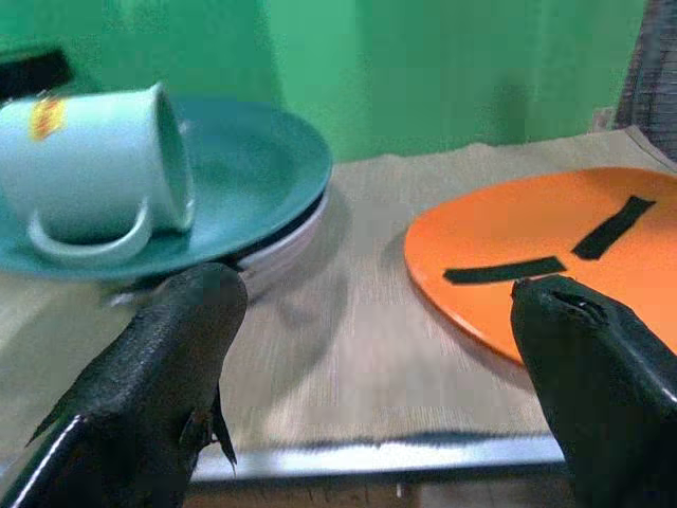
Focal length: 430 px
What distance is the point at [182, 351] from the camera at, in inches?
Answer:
3 inches.
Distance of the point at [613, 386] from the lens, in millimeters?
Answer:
67 millimeters.
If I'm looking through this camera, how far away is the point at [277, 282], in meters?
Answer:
0.30 meters.
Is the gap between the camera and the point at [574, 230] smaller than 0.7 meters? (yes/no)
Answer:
Yes.
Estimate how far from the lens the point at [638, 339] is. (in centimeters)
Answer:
7 centimeters.
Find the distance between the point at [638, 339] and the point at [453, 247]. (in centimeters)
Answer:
23 centimeters.
